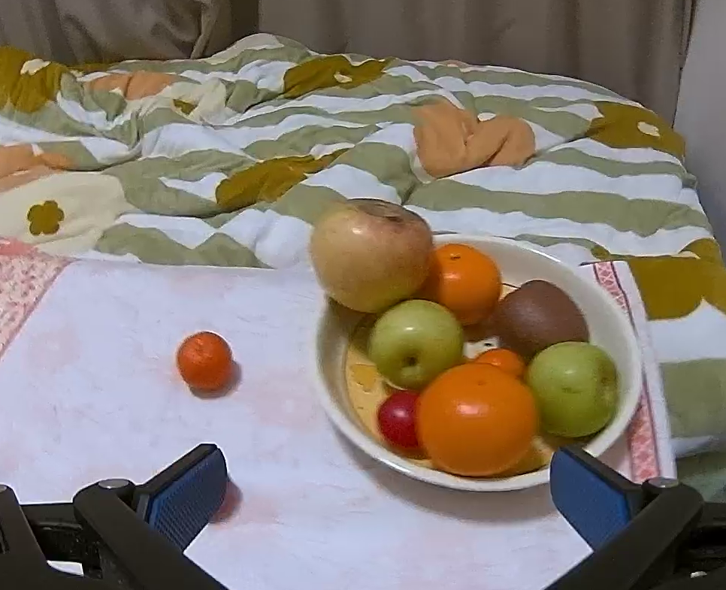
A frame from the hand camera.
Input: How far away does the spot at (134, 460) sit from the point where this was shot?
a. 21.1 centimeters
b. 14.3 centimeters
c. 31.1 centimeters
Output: c
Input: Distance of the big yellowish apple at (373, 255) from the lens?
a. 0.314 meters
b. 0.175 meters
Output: a
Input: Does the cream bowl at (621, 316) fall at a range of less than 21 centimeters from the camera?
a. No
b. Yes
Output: a
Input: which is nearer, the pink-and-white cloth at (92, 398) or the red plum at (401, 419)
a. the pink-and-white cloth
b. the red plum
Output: b
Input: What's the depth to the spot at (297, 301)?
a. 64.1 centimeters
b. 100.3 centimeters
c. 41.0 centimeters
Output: c
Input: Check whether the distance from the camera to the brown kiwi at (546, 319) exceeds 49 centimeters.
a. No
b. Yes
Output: a
